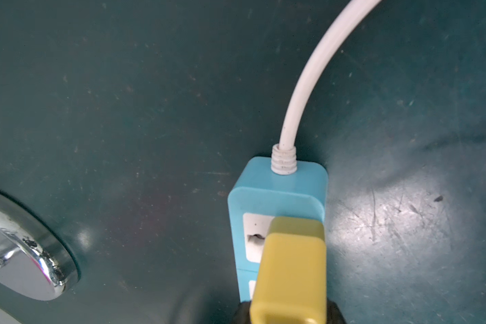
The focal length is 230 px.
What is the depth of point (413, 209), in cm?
13.0
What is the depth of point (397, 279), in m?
0.157
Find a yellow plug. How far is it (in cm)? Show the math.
Position in the image: (289, 298)
Endpoints: (255, 287), (326, 300)
Apparent size = √((326 - 255)² + (300 - 287)²) = 72 px
True size ≈ 2.3 cm
Depth = focal length × true size / apparent size = 230 × 2.3 / 72 = 7.3 cm
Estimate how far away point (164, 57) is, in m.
0.127
